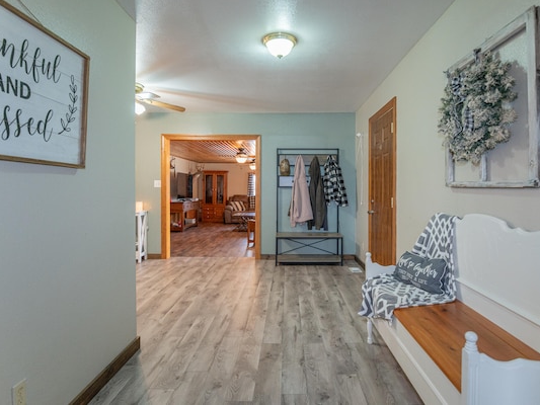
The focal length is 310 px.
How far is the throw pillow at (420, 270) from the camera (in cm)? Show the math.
Edges: (395, 267), (444, 278)
Real span ≈ 33.1 cm
Span in pixels = √((444 - 395)² + (278 - 267)²) = 50 px
Depth = focal length × real span / span in pixels = 310 × 33.1 / 50 = 205.2 cm
